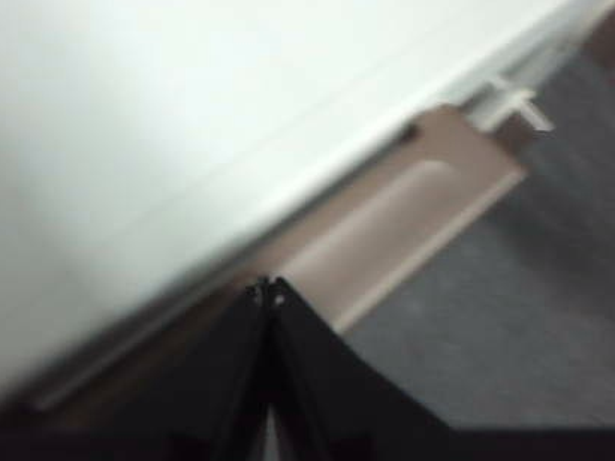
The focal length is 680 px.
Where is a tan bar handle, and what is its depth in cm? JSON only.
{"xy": [407, 199], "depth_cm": 15.9}
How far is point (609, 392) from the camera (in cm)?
35.2
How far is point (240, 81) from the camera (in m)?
0.155
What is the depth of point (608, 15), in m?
0.246
